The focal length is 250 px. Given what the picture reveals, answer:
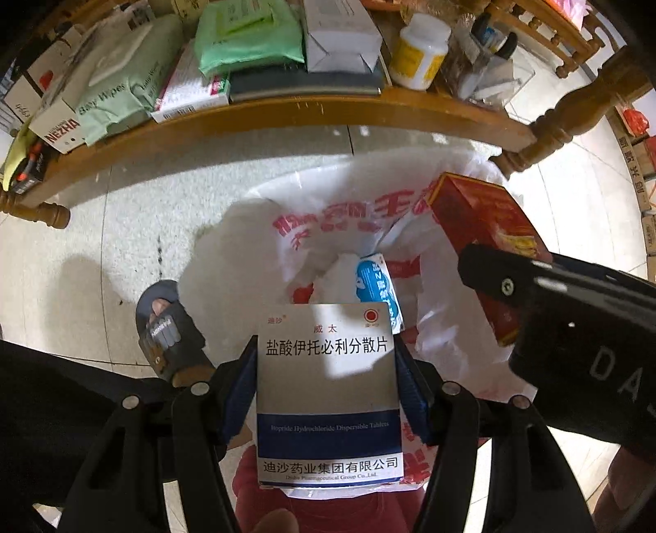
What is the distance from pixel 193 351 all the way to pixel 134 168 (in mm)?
380

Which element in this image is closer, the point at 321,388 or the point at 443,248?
the point at 321,388

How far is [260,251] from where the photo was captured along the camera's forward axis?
167mm

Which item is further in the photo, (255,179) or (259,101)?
(255,179)

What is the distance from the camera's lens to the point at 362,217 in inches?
8.08

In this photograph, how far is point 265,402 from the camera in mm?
93

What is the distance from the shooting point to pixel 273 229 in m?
0.174

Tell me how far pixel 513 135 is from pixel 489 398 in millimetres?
315

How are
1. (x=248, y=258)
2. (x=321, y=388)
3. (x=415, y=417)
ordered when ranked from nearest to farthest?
(x=415, y=417) < (x=321, y=388) < (x=248, y=258)

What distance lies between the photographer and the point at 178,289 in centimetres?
12.3

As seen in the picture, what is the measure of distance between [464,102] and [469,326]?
0.836 feet

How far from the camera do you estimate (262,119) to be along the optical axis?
0.221 meters

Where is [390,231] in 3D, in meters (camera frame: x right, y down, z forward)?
(0.071, -0.048, 0.266)

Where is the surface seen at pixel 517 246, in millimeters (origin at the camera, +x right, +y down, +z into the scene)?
(85, -13, 88)

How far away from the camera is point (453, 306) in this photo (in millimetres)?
239

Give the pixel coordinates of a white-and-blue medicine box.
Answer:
[328,394]

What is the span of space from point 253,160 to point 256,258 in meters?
0.281

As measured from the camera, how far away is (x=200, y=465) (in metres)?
0.043
